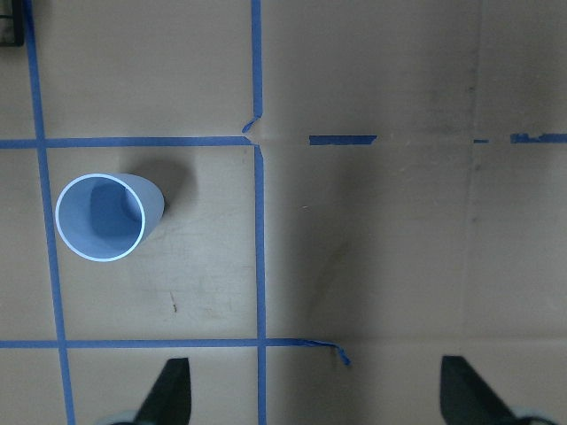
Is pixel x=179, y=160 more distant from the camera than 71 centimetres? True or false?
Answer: False.
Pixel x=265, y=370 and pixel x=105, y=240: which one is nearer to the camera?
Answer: Pixel x=105, y=240.
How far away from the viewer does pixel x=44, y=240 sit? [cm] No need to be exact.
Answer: 47 centimetres.
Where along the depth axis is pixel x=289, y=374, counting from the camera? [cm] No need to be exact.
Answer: 50 centimetres.
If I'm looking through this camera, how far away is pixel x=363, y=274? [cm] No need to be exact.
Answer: 48 centimetres.
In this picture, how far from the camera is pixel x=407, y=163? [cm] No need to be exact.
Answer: 46 centimetres.
